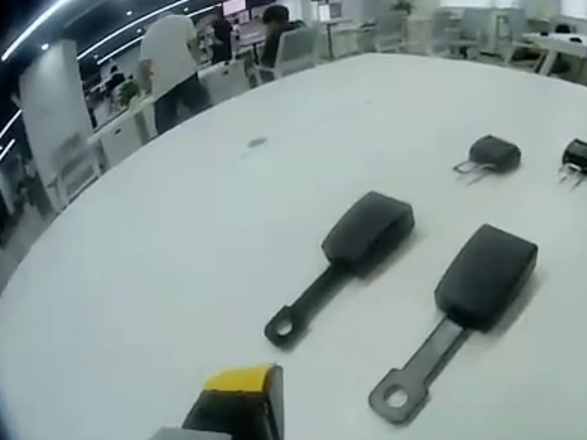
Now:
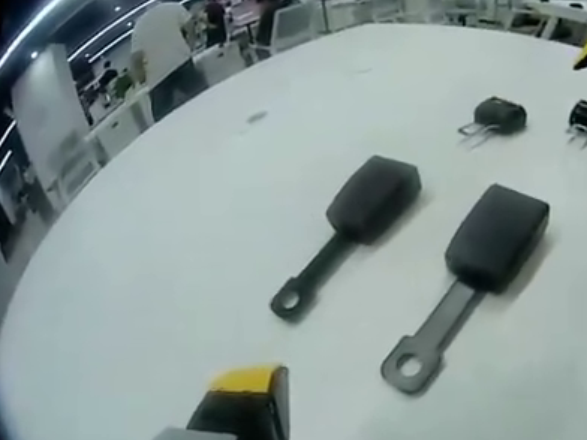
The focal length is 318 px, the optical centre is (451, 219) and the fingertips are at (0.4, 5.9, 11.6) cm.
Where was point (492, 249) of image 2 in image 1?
[480, 289]
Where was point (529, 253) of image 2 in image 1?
[516, 293]
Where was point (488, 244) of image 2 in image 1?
[477, 284]
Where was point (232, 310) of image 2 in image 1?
[226, 332]
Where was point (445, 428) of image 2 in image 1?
out of view
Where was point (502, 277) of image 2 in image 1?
[489, 316]
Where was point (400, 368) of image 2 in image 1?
[387, 399]
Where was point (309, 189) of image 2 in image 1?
[306, 219]
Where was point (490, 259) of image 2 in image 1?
[478, 299]
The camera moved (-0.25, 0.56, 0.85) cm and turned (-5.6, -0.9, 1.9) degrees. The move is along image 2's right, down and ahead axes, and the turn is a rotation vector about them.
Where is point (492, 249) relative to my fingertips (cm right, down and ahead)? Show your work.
Match in image 1: (480, 289)
Lens distortion: small
Without the rotation = (480, 289) rotated by (5.6, 0.9, -1.9) degrees = (486, 256)
Disparity in y = 256 - 249 = 7 px, too small to triangulate
Depth by eye ≈ 20.4 cm
Right of the camera = (x - centre x) × depth / focal length = (492 - 451) × 20.4 / 318 = 2.6 cm
Down from the camera = (y - centre y) × depth / focal length = (249 - 219) × 20.4 / 318 = 1.9 cm
Offset = (right, down, depth) - fingertips = (2.6, 1.9, 20.4) - (0.4, 5.9, 11.6) = (2.2, -4.0, 8.8) cm
If I closed now, would that point be between the fingertips? no
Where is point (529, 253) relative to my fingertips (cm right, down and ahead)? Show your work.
Match in image 1: (516, 293)
Lens distortion: small
Without the rotation = (516, 293) rotated by (5.6, 0.9, -1.9) degrees = (522, 259)
Disparity in x = 522 - 529 = -7 px, too small to triangulate
Depth by eye ≈ 21.6 cm
Right of the camera ≈ 5.5 cm
Down from the camera ≈ 2.4 cm
Offset = (right, down, depth) - fingertips = (5.5, 2.4, 21.6) - (0.4, 5.9, 11.6) = (5.1, -3.5, 10.0) cm
If I closed now, would that point be between the fingertips? no
